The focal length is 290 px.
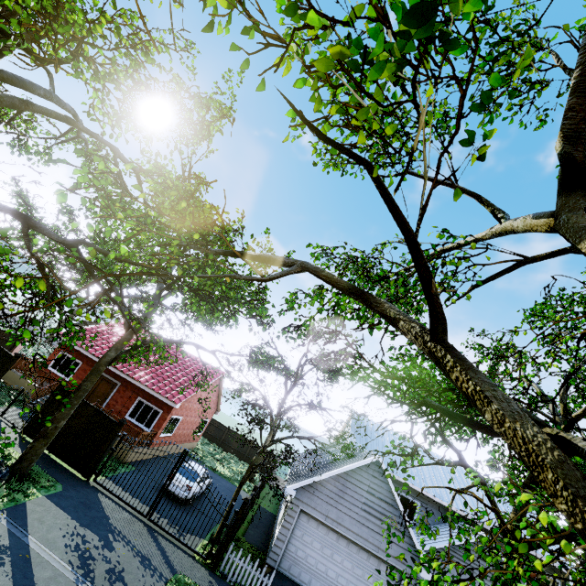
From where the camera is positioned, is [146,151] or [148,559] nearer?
[146,151]

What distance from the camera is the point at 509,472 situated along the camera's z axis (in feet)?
12.6

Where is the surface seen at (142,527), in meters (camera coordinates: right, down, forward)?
(-6.02, 9.39, 11.72)

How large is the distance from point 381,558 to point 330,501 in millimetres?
3021

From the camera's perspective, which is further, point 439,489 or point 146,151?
point 439,489

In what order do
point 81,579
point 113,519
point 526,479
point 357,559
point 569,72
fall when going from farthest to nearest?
point 357,559, point 113,519, point 526,479, point 81,579, point 569,72

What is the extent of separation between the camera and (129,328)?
13.5m

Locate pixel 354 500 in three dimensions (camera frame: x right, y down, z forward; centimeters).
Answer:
(293, 982, 1387)

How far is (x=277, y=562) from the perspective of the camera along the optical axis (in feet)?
42.4

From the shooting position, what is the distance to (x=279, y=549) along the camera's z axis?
1312 centimetres

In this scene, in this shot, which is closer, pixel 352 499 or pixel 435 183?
pixel 435 183

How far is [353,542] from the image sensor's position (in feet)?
43.6

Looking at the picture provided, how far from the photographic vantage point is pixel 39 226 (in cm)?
640

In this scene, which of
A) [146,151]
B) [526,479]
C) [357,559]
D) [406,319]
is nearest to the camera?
[406,319]

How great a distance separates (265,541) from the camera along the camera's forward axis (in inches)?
639

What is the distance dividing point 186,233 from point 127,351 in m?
11.1

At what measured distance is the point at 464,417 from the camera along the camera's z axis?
3287 mm

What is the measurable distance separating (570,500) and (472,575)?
3.93 m

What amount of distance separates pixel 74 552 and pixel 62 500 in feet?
8.62

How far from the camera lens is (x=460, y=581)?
3916mm

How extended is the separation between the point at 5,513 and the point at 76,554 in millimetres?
2550

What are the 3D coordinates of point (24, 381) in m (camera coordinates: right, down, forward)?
(-16.61, 5.46, 18.11)

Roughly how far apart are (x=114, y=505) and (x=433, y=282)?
15.5 metres
